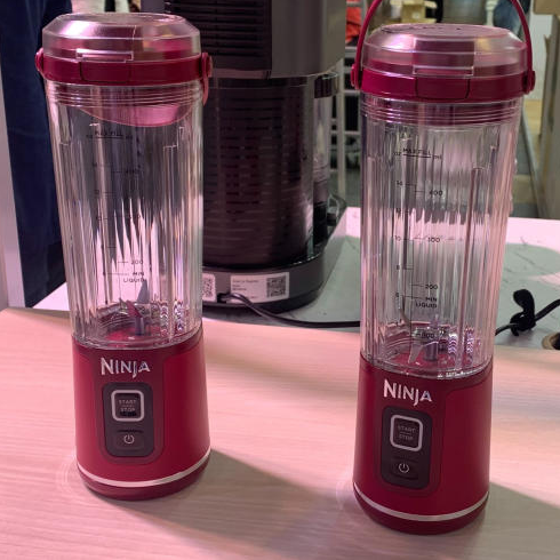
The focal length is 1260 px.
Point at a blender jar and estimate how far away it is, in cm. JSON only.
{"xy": [434, 258], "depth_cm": 74.7}
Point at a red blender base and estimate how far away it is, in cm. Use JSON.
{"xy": [422, 448], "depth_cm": 69.3}
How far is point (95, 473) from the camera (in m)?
0.73
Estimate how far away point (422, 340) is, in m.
0.75
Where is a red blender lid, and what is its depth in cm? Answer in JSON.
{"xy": [121, 50], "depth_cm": 66.3}
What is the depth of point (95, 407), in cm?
71.8
